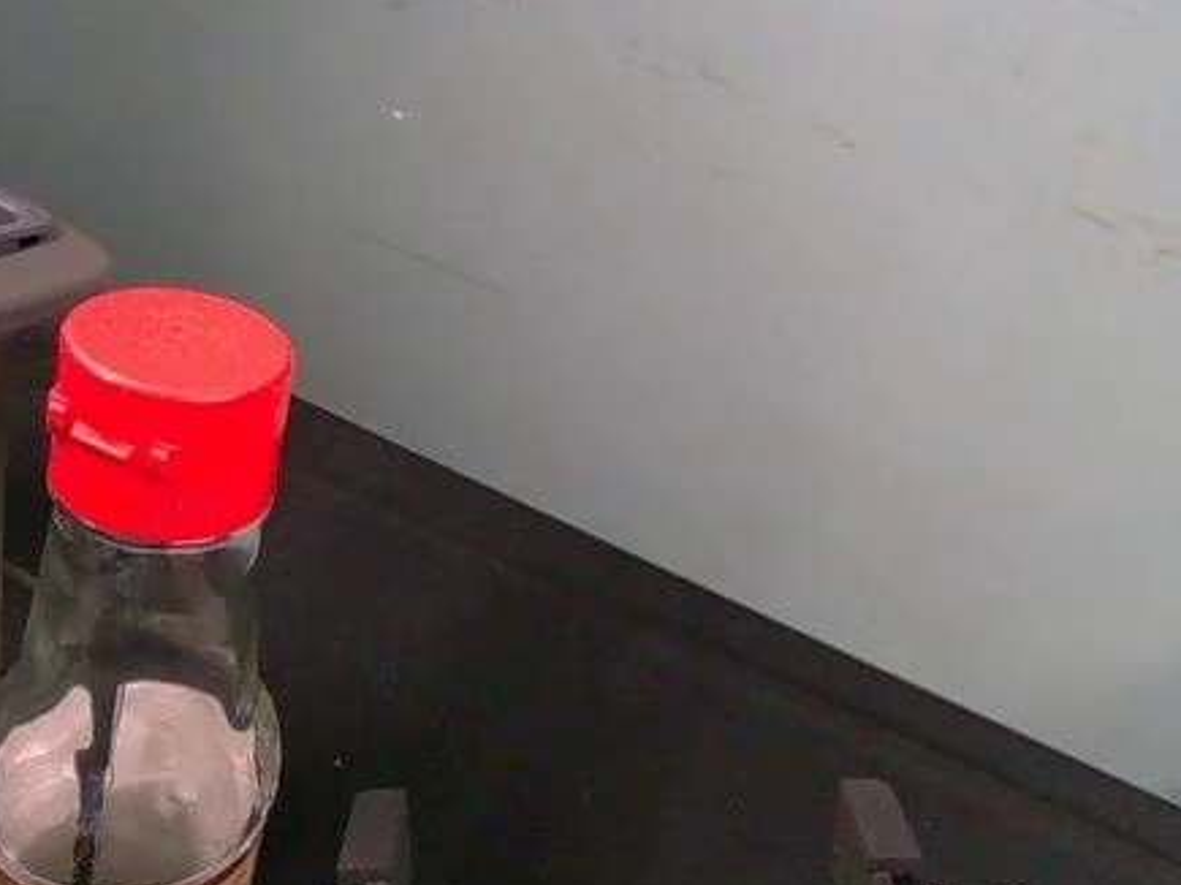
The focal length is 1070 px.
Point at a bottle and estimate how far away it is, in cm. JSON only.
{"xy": [126, 750], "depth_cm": 15.6}
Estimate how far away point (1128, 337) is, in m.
0.612
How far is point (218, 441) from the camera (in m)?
0.129
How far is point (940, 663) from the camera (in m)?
0.738
